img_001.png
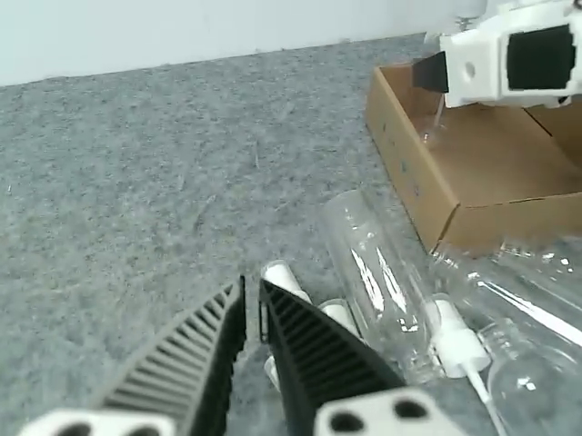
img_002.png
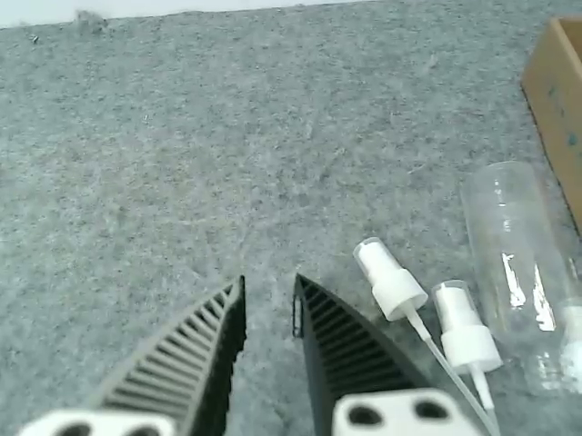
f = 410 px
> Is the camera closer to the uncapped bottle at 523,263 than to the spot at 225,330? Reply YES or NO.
NO
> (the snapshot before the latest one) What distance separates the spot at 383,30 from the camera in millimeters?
The image puts the spot at 383,30 at a depth of 549 millimeters.
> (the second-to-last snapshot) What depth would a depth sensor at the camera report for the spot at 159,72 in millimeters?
Looking through the camera, the spot at 159,72 is about 483 millimeters away.
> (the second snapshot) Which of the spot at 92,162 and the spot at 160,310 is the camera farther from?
For the spot at 92,162 versus the spot at 160,310, the deeper object is the spot at 92,162.
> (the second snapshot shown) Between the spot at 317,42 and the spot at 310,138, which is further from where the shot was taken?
Measured from the camera, the farther of the spot at 310,138 and the spot at 317,42 is the spot at 317,42.
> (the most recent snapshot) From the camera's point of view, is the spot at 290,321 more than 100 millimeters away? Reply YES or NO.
YES
